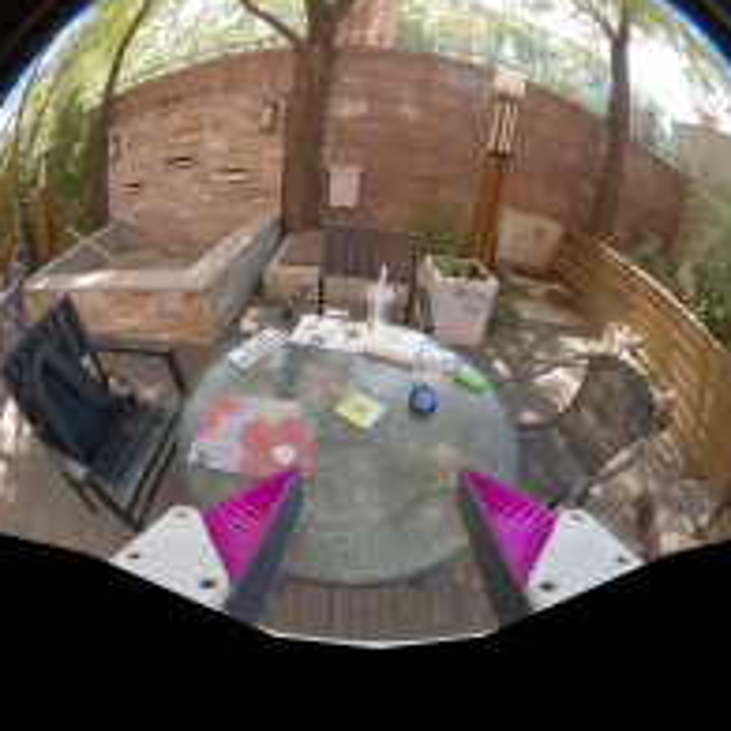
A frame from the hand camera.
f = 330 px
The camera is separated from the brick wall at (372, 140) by 287.9 centimetres.
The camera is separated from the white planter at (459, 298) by 203.6 centimetres.
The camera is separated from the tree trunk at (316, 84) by 223.8 centimetres.
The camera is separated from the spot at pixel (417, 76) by 236.8 centimetres.
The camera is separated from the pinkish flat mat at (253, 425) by 67.0 centimetres.
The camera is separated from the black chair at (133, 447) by 87.4 centimetres.
